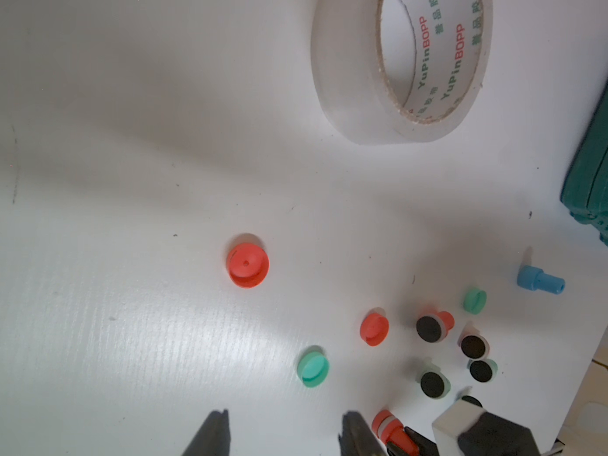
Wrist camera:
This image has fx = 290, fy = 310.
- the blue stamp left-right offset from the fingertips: 28.9 cm to the right.
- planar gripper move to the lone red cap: 2.4 cm to the left, 0.1 cm up.
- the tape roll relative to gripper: 7.7 cm to the right, 10.8 cm up, 17.3 cm forward.
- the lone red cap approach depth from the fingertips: 10.3 cm.
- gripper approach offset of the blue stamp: 22.7 cm.
